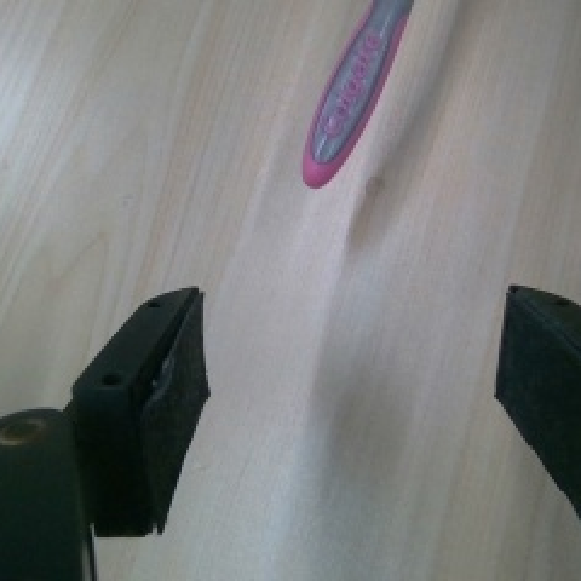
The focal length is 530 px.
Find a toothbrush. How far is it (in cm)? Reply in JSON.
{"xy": [352, 90], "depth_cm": 12.3}
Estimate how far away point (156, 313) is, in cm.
9.1
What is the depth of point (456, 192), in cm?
15.7
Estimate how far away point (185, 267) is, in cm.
17.2
